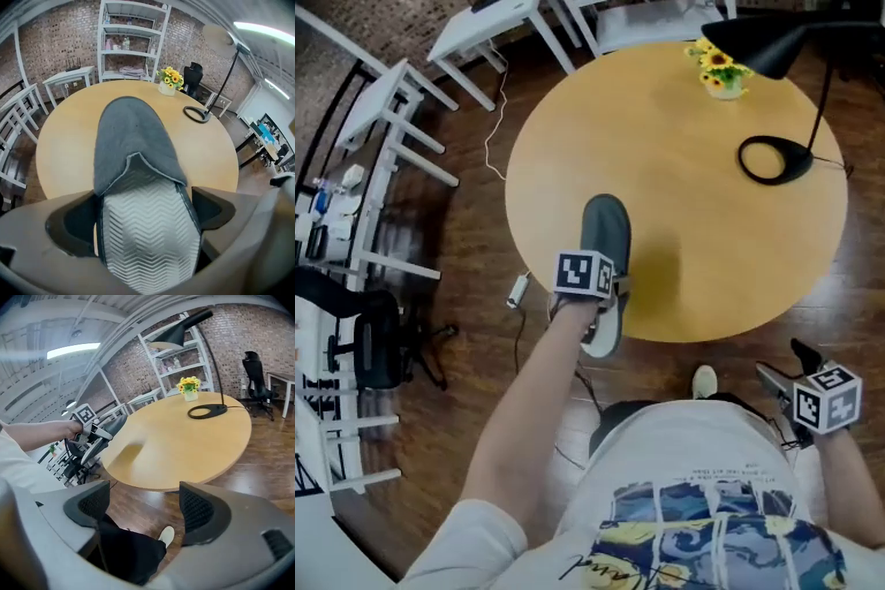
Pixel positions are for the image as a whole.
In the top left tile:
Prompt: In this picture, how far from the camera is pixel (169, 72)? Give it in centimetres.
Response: 45.9 cm.

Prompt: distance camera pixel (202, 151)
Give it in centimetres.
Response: 31.5 cm.

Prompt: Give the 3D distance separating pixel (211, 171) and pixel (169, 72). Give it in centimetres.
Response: 61.7 cm.

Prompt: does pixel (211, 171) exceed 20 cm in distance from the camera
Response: Yes.

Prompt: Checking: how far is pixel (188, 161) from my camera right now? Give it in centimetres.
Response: 27.6 cm.

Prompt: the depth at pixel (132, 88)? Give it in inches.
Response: 21.2 in.

